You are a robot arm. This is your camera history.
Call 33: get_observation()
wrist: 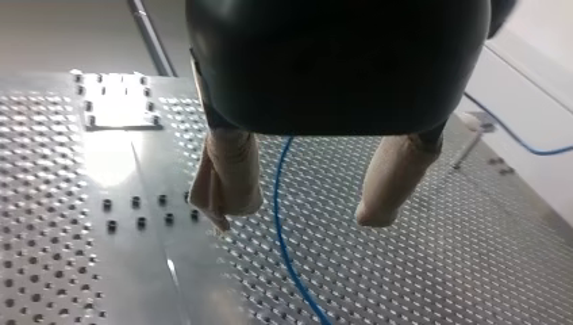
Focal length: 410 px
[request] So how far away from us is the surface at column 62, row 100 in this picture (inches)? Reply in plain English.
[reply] Somewhere near 21.8 inches.
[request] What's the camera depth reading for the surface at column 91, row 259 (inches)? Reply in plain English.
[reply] Its depth is about 16.1 inches.
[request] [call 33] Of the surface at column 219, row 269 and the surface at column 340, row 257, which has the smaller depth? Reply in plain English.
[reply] The closer one is the surface at column 219, row 269.
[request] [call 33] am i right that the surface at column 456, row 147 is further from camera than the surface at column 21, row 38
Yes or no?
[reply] Yes.
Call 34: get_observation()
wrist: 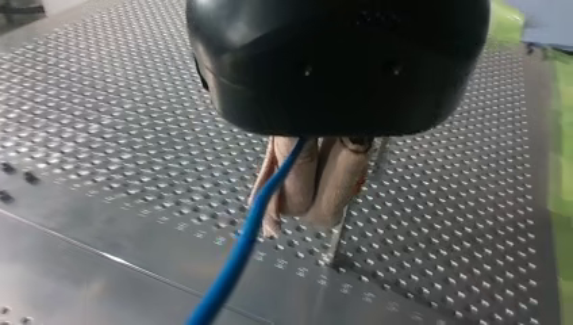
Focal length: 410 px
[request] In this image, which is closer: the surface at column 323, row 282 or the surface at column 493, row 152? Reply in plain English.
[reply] Looks like the surface at column 323, row 282.
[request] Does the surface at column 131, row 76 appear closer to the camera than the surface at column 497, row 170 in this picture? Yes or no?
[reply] No.
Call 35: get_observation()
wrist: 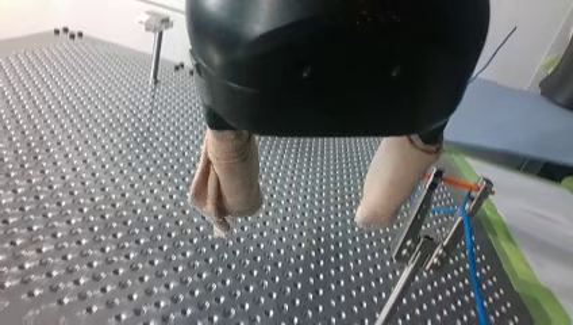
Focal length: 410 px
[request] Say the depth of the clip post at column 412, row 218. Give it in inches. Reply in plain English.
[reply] 9.1 inches, roughly.
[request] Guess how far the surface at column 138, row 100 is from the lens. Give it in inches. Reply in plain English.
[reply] About 24.4 inches from the camera.
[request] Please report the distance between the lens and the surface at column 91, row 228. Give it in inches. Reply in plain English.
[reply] Maybe 13.8 inches.
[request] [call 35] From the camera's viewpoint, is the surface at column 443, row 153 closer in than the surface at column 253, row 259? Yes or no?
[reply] No.
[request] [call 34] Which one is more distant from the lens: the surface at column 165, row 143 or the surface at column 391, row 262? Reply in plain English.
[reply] Farther: the surface at column 165, row 143
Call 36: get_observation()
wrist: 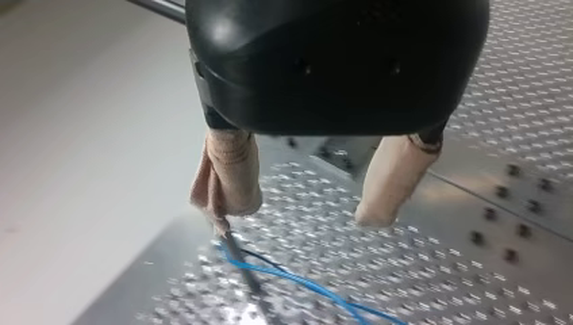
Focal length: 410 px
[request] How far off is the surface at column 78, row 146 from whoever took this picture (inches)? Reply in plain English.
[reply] It's roughly 19.8 inches from the lens.
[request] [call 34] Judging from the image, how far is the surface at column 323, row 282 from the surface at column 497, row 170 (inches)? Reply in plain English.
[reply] roughly 10.7 inches
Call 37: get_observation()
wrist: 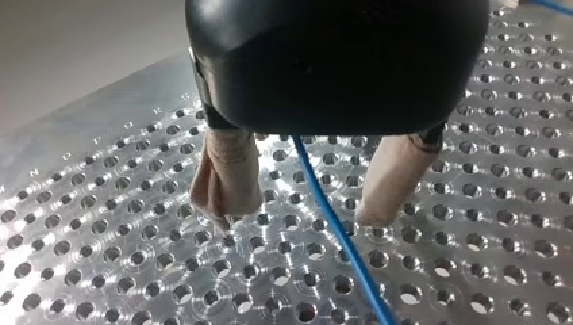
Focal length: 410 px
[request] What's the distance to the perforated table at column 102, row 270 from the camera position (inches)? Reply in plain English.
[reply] Roughly 7.8 inches.
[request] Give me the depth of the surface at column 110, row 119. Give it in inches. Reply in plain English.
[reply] Looks like 10.5 inches.
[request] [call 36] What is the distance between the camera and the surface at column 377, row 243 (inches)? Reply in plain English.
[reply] Close to 15.1 inches.
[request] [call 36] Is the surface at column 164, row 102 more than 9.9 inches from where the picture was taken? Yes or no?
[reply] Yes.
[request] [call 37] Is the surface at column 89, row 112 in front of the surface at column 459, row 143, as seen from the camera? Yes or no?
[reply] No.
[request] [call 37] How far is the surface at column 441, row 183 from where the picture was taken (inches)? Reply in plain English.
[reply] Around 8.2 inches.
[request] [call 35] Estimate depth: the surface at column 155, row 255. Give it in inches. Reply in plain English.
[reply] Roughly 13.5 inches.
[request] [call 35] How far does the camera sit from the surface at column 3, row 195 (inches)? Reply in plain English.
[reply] The depth is 13.9 inches.
